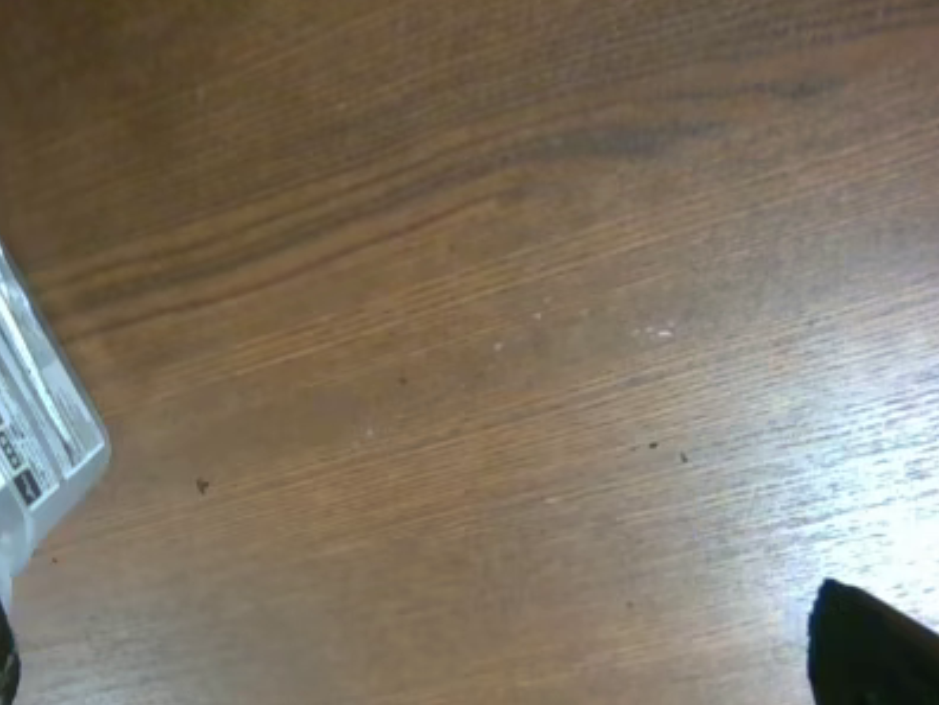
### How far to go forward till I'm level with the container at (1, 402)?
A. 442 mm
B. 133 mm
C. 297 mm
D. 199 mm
B. 133 mm

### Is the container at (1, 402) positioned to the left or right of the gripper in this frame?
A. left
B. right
A. left

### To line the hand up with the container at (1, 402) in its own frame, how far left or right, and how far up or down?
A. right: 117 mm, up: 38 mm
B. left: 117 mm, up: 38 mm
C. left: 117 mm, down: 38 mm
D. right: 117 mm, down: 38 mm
C. left: 117 mm, down: 38 mm

